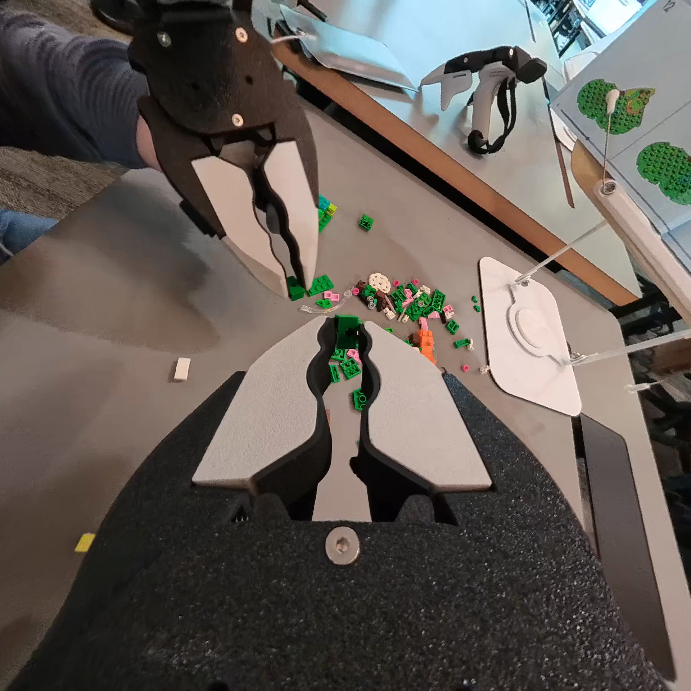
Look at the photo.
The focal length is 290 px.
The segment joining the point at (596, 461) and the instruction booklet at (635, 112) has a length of 38.9 cm.
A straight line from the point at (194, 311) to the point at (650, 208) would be 43.0 cm long.
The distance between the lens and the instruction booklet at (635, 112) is 27.8 cm.
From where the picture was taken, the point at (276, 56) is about 40.1 cm away.
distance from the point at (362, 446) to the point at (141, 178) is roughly 32.9 cm
